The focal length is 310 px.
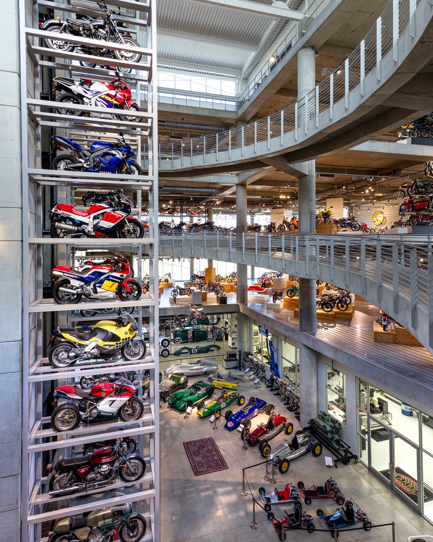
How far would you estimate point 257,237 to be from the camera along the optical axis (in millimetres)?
11586

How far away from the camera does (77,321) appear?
239 inches

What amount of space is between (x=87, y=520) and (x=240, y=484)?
4897 mm

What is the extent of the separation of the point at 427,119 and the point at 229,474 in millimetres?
10805

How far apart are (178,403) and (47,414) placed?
28.1 feet

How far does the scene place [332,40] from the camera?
11.4 meters

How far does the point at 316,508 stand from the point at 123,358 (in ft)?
22.4

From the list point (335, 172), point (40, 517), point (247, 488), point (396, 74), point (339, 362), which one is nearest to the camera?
point (40, 517)

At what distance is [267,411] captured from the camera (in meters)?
12.0

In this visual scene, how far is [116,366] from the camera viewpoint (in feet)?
13.3

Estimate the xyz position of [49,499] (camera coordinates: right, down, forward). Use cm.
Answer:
(-197, 270, 370)

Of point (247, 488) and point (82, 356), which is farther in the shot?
point (247, 488)

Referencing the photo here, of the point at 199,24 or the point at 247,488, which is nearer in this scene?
the point at 247,488

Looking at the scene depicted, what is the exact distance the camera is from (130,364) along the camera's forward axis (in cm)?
413

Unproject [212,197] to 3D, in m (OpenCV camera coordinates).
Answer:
(-0.28, -5.44, 23.14)

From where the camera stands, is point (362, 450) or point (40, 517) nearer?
point (40, 517)

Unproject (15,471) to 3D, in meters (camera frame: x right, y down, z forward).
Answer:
(-2.28, 2.27, 3.55)

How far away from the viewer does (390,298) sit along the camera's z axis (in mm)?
5992

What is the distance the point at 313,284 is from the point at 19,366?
9991mm

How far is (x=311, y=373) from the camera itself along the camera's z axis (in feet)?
37.9

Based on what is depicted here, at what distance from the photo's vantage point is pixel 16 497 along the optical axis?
3.55 m

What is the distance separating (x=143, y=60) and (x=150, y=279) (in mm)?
5293

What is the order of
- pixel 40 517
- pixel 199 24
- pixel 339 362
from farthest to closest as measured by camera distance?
pixel 199 24 > pixel 339 362 > pixel 40 517
